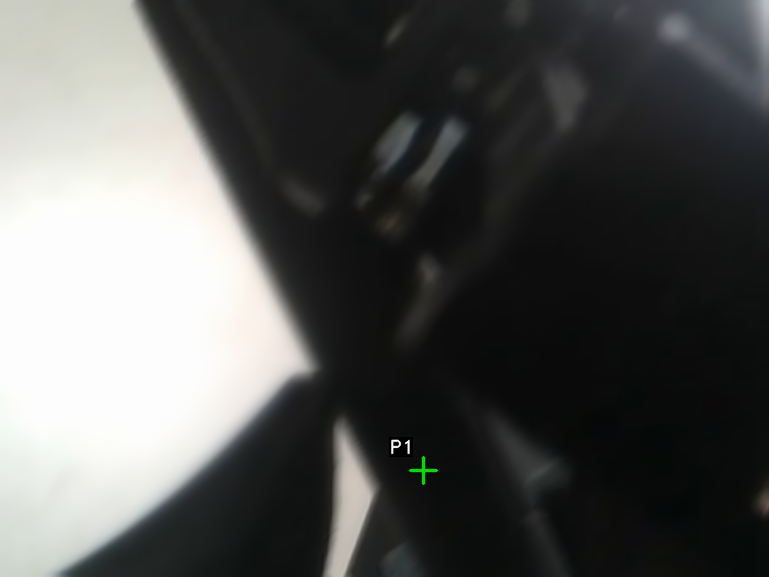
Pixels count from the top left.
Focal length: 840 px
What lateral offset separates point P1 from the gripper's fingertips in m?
About 0.005 m left.
